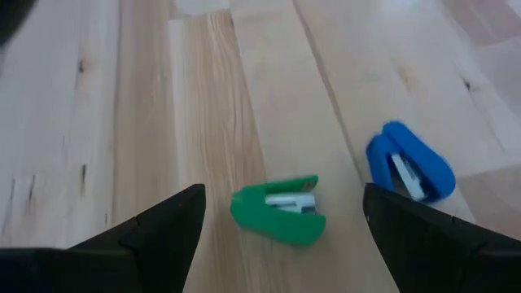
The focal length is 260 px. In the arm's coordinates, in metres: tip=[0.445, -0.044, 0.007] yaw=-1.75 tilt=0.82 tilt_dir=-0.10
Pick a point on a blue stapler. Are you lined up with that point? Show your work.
Blue stapler: at (409, 163)
Where the gripper would land if it went straight down: (286, 196)
Offset right in the picture ≈ 0.054 m
Offset up in the picture ≈ 0.013 m
Picture right, in the arm's axes = (cos(yaw), sin(yaw)) = (cos(-1.75), sin(-1.75)) = (-0.178, -0.984)
Picture up, in the arm's axes = (-sin(yaw), cos(yaw)) = (0.984, -0.178)
Move = offset right × picture right + offset up × picture up = 0.054 × (-0.178, -0.984) + 0.013 × (0.984, -0.178) = (0.003, -0.055) m
New position = tip + move = (0.445, -0.044) + (0.003, -0.055) = (0.448, -0.099) m
Length of the move = √(0.003² + (-0.055)²) = 0.055 m
Lined up (within 0.02 m)? 0.055 ≥ 0.02, so no
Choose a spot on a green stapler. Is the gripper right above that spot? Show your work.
Green stapler: at (278, 210)
Where the gripper would land if it went straight down: (286, 196)
Offset right in the picture ≈ -0.004 m
Offset up in the picture ≈ -0.007 m
Picture right, in the arm's axes = (cos(yaw), sin(yaw)) = (cos(-1.75), sin(-1.75)) = (-0.178, -0.984)
Picture up, in the arm's axes = (-sin(yaw), cos(yaw)) = (0.984, -0.178)
Move = offset right × picture right + offset up × picture up = -0.004 × (-0.178, -0.984) + (-0.007) × (0.984, -0.178) = (-0.006, 0.005) m
New position = tip + move = (0.445, -0.044) + (-0.006, 0.005) = (0.439, -0.039) m
Length of the move = √((-0.006)² + 0.005²) = 0.008 m
Lined up (within 0.02 m)? 0.008 < 0.02, so yes
